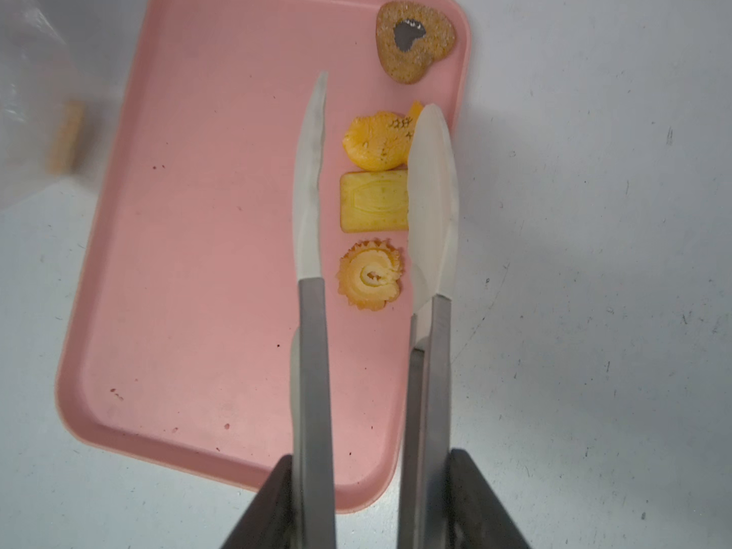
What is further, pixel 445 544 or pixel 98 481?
pixel 98 481

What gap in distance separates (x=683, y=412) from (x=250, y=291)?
0.26 metres

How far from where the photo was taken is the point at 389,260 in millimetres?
209

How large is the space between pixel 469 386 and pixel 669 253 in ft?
0.47

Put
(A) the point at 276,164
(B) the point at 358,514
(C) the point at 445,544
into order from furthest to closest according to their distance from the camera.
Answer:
(A) the point at 276,164 > (B) the point at 358,514 > (C) the point at 445,544

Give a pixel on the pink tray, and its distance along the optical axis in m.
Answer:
[211, 279], 0.218 m

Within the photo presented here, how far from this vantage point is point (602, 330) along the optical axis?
21.2cm

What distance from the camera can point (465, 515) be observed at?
0.239 feet

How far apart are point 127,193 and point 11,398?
0.493ft

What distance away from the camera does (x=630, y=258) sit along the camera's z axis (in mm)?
217

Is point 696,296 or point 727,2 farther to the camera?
point 727,2

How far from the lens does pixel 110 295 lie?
21.9 cm

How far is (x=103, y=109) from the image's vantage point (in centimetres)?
23.7

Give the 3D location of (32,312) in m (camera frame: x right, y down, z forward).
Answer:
(-0.231, 0.024, 0.220)

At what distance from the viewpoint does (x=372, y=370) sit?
8.09 inches

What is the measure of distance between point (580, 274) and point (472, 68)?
0.14 metres

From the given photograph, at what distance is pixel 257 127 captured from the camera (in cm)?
23.0

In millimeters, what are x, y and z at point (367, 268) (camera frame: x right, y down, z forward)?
(1, -3, 209)
